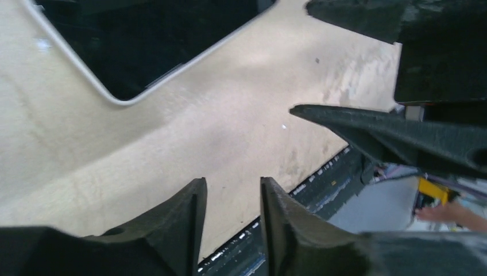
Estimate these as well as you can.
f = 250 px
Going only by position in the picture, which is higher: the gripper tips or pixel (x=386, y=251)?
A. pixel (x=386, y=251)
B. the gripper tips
B. the gripper tips
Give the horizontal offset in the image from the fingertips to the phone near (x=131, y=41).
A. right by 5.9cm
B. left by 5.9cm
B. left by 5.9cm
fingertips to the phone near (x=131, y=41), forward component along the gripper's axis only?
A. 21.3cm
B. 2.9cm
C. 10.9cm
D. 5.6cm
D. 5.6cm
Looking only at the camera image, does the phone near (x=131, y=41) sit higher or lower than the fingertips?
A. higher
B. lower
A. higher
